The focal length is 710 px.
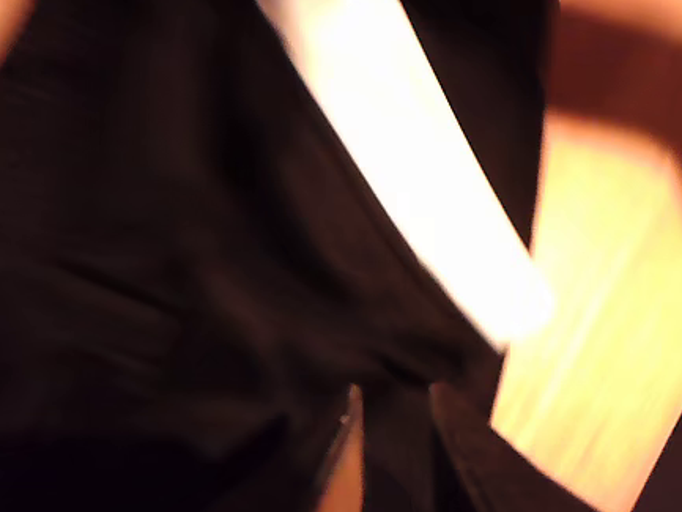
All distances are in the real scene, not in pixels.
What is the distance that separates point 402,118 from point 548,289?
0.287 ft

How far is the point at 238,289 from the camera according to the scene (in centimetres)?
25.7

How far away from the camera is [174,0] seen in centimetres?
26.8

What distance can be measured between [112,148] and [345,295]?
9.7cm

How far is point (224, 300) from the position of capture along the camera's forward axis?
25.6 cm

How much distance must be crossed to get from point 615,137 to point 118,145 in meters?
0.192

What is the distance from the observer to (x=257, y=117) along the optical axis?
0.266 meters

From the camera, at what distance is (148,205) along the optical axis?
10.02 inches

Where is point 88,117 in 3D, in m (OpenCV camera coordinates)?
(-0.088, -0.049, 0.256)

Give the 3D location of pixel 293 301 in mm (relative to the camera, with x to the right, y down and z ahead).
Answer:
(-17, 17, 261)

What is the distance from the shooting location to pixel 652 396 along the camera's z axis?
27.6 cm

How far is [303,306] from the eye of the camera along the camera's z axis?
0.857 ft

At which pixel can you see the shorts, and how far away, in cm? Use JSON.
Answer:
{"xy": [140, 304], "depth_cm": 25.1}

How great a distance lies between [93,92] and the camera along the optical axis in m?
0.257

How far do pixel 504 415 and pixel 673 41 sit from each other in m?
0.171
